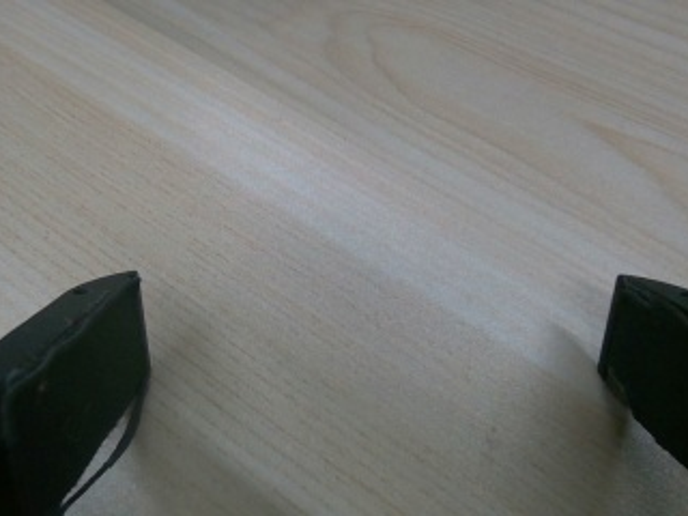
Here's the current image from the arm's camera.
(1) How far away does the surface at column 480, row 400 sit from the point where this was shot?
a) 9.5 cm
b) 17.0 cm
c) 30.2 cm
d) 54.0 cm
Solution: a
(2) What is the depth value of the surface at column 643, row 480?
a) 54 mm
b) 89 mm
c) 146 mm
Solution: b
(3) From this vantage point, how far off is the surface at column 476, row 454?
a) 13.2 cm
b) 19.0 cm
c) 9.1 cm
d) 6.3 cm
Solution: c
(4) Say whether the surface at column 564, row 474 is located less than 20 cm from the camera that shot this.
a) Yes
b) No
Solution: a
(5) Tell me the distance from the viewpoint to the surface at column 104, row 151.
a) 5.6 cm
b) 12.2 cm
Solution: b
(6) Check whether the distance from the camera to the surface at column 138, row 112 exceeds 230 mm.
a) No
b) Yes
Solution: a
